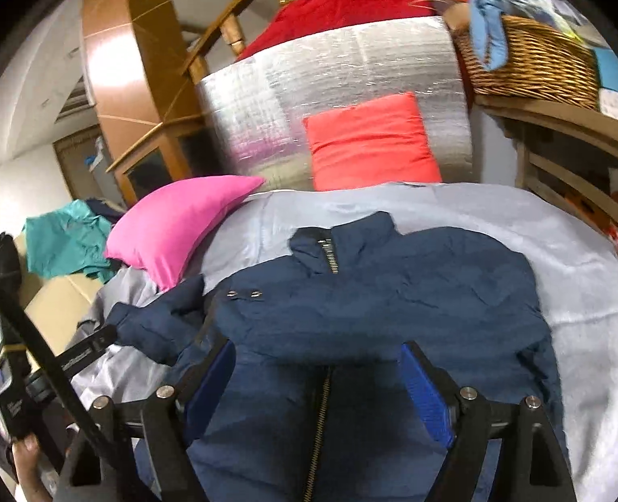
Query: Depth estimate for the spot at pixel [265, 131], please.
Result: 35.4in
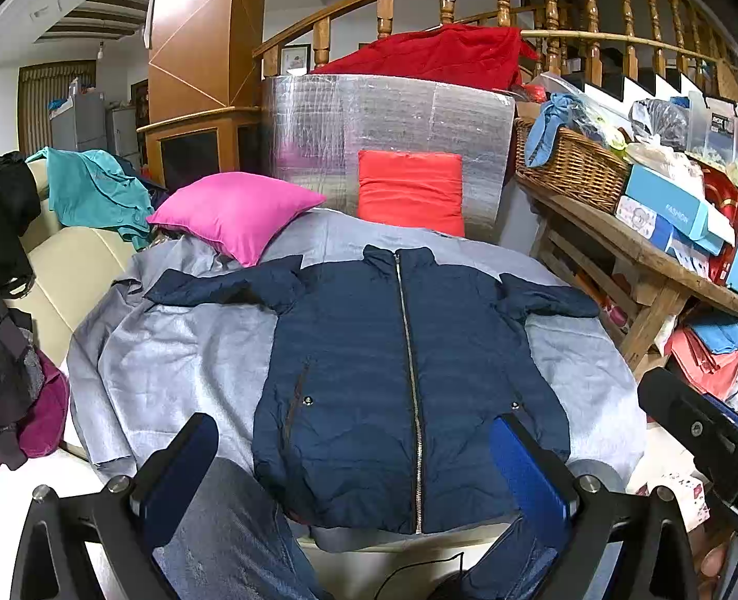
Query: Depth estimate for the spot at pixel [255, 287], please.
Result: 22.5in
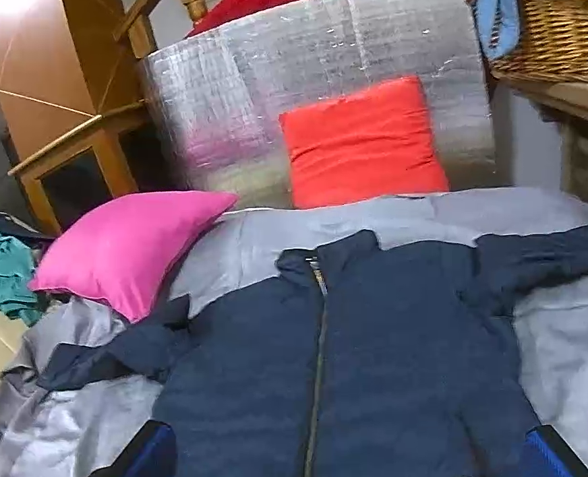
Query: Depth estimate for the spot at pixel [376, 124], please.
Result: 42.4in
